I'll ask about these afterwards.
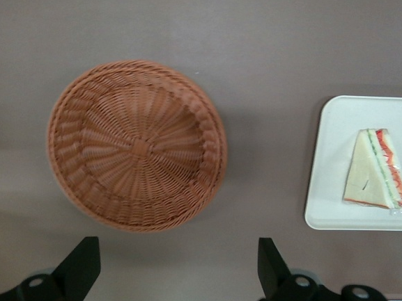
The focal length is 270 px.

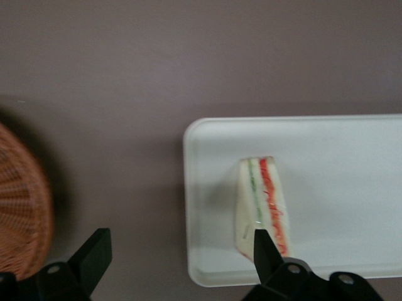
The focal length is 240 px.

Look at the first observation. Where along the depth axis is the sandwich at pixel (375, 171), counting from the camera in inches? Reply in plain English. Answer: The camera sees the sandwich at pixel (375, 171) at a depth of 17.6 inches.
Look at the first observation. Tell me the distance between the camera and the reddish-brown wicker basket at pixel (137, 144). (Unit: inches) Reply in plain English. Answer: The z-distance from the camera to the reddish-brown wicker basket at pixel (137, 144) is 18.9 inches.
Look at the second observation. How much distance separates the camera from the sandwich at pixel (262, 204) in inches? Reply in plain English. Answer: The sandwich at pixel (262, 204) sits 12.2 inches from the camera.
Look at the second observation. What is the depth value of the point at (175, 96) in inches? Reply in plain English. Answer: The estimated depth of the point at (175, 96) from the camera is 13.3 inches.
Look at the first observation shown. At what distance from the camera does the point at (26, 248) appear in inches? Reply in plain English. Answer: The point at (26, 248) sits 21.7 inches from the camera.
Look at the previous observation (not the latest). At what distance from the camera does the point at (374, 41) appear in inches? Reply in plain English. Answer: The camera sees the point at (374, 41) at a depth of 17.8 inches.
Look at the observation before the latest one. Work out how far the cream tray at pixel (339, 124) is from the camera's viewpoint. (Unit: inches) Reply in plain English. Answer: The cream tray at pixel (339, 124) lies at roughly 19.2 inches from the camera.
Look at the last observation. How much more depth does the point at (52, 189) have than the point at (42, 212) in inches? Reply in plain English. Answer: The camera's distance to the point at (52, 189) is greater than its distance to the point at (42, 212) by 2.2 inches.
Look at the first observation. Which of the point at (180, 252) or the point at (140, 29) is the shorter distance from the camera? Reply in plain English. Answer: Between the point at (180, 252) and the point at (140, 29), the one that comes first in depth is the point at (140, 29).
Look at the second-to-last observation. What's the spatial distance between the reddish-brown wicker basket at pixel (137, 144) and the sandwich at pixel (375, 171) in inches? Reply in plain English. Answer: distance from the reddish-brown wicker basket at pixel (137, 144) to the sandwich at pixel (375, 171) is roughly 16.0 inches
